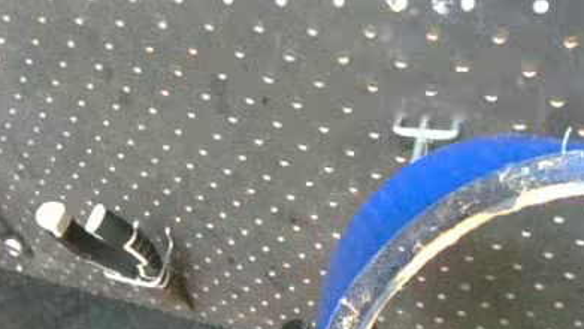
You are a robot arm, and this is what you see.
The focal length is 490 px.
Relative to the camera, the blue tape roll at column 554, row 234 sits at a depth of 23.1 centimeters.
The camera is separated from the surface at column 294, row 268 by 33.5 centimeters.
The bare metal hook at column 427, row 130 has a depth from the camera of 22.5 centimeters.
The surface at column 245, row 133 sits 26.9 centimeters from the camera.
